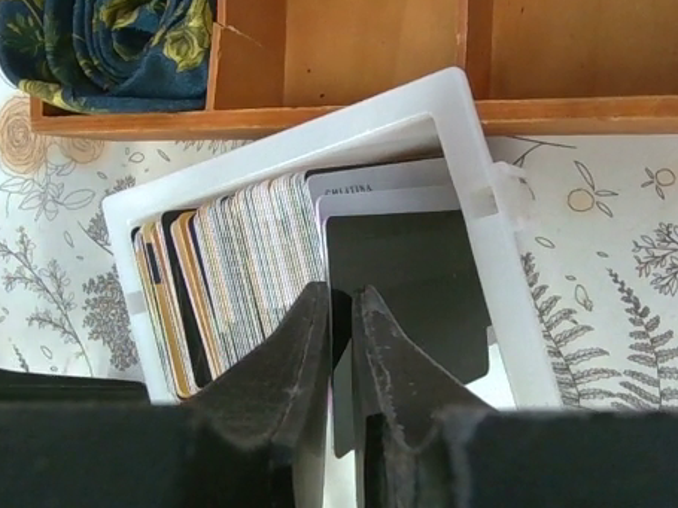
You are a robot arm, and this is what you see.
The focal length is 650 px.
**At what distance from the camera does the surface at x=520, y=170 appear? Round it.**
9 inches

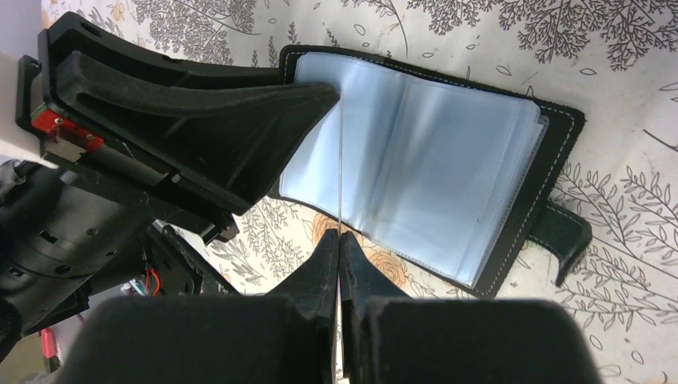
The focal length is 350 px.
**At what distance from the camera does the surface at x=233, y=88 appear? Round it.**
7 inches

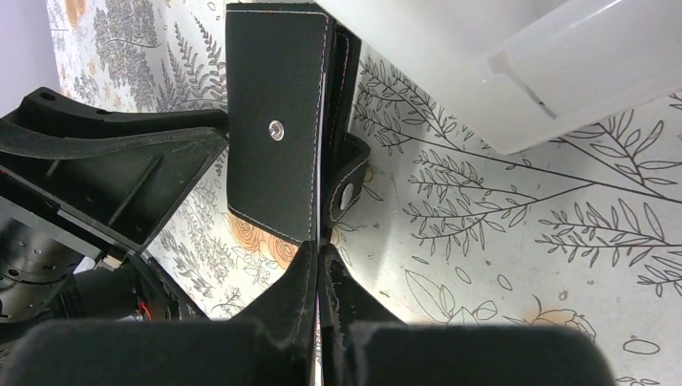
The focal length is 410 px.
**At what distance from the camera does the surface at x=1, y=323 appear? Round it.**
10 inches

